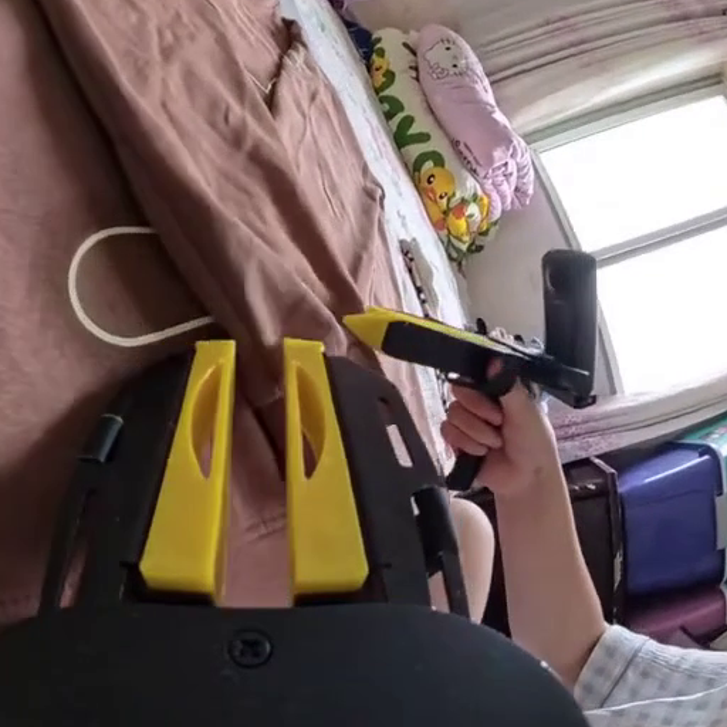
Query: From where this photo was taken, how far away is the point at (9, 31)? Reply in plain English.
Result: Depth: 8.7 centimetres.
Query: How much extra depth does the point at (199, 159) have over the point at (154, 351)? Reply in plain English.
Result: About 5.3 centimetres.
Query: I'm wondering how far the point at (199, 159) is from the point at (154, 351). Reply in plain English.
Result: Around 12.7 centimetres.
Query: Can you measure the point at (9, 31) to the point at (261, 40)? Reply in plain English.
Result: That's roughly 38.4 centimetres.
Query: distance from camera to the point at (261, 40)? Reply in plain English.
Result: That's 37.9 centimetres.
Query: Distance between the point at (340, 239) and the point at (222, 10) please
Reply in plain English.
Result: Somewhere around 28.6 centimetres.
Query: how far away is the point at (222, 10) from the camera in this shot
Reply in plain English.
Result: I'd say 29.9 centimetres.
